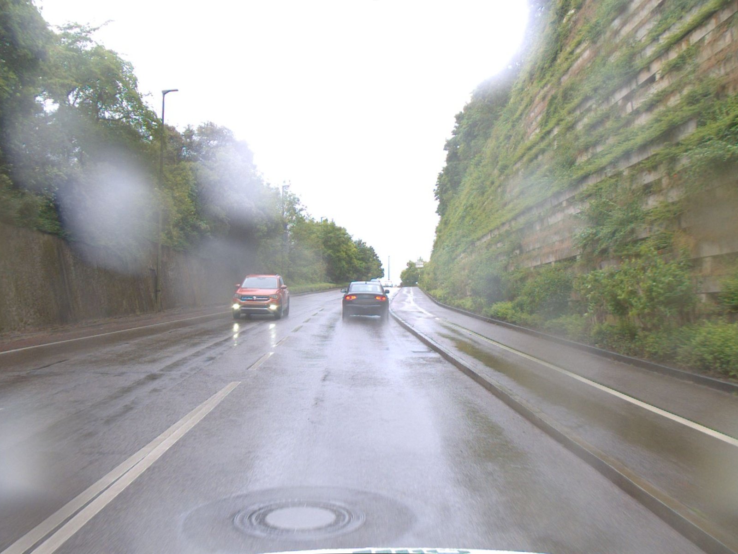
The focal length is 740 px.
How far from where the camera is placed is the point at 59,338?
723 inches

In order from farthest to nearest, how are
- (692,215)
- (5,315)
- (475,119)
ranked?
(475,119) → (5,315) → (692,215)

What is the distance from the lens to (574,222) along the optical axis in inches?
815

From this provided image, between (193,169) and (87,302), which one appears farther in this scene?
(193,169)

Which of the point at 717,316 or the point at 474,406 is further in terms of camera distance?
the point at 717,316

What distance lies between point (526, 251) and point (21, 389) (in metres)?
18.9

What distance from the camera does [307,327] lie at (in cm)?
2369

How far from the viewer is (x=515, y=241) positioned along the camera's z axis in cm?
2671

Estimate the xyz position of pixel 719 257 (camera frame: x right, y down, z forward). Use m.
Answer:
(6.00, -0.32, 12.73)

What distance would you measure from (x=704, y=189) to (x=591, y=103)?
10.2 metres

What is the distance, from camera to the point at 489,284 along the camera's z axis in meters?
26.2

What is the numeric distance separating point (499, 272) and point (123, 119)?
14.9 m

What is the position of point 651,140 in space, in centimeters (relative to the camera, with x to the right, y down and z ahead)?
(611, -283, 1610)

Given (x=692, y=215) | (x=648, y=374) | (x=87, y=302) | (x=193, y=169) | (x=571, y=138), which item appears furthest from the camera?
(x=193, y=169)

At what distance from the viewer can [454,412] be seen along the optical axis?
8983 millimetres

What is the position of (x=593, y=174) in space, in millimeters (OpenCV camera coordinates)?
(6024, -2617, 19913)

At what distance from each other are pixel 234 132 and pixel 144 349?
23.1 meters

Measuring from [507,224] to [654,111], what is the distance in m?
13.0

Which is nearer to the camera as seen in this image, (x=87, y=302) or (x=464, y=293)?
(x=87, y=302)

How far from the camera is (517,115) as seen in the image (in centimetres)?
3859

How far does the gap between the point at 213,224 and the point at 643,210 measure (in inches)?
952

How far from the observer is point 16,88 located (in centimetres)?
1775

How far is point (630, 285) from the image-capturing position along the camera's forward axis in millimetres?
13589
